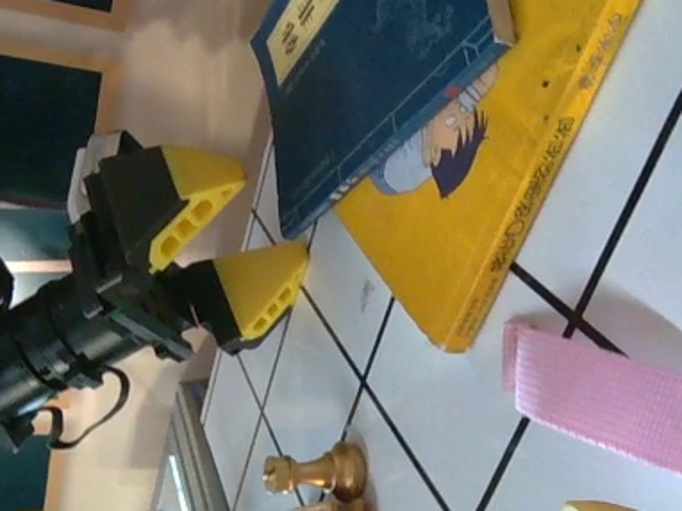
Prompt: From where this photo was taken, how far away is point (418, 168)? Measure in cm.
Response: Maybe 29.6 cm.

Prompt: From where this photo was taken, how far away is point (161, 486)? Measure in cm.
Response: Maybe 68.8 cm.

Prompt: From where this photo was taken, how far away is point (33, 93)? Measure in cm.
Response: Maybe 49.8 cm.

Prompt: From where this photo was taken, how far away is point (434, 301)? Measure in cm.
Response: Maybe 27.9 cm.

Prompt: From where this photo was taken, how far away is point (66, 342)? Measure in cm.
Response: Maybe 35.7 cm.

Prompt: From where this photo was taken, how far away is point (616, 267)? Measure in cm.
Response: Maybe 21.7 cm.

